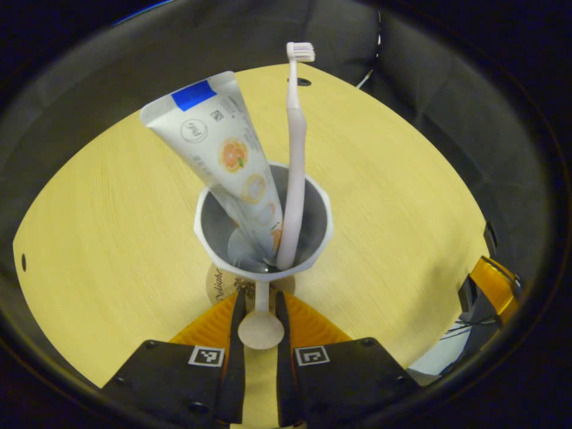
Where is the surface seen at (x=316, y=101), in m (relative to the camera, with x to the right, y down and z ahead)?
(0.065, -0.236, 0.293)

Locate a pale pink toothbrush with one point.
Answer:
[296,149]

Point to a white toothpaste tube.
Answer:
(218, 143)

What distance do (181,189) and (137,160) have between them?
12.0cm

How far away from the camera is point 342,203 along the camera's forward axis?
234 mm

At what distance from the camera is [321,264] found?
0.698 feet

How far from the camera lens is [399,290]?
19.7 centimetres

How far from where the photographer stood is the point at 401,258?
0.210 metres

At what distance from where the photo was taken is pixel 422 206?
23.3cm

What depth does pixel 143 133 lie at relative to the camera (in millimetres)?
250

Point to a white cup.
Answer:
[317, 217]

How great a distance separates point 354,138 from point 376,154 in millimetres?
44

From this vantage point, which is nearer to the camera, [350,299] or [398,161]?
[350,299]

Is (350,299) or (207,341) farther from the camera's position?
(350,299)

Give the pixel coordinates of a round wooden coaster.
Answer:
[220, 280]

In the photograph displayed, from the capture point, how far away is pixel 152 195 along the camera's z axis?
0.210m

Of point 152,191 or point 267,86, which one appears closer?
point 152,191

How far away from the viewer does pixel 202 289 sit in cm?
18.2

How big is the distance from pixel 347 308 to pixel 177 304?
0.651 feet

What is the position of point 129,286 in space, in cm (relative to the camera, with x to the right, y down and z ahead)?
(-19.3, 10.4, 16.3)

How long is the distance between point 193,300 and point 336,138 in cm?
31.4
